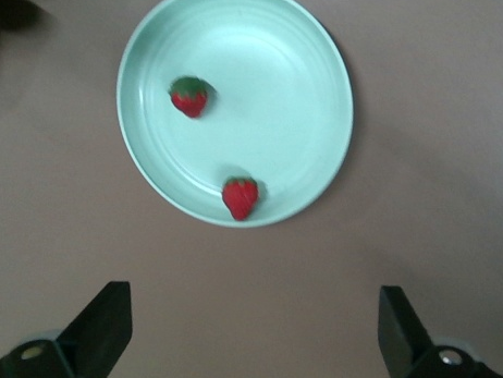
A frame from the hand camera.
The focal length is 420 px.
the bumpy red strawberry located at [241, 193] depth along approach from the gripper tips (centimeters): 19
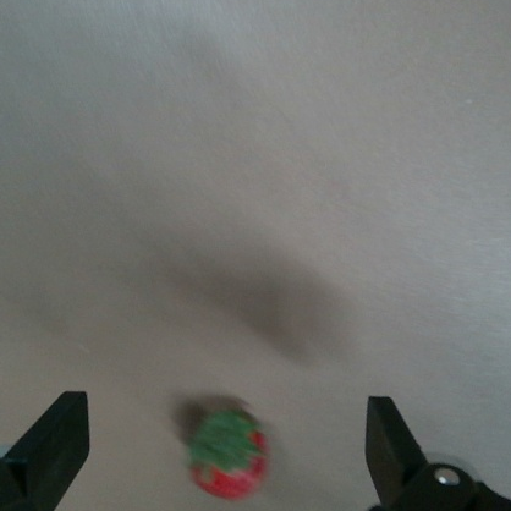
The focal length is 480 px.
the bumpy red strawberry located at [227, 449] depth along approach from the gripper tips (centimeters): 2
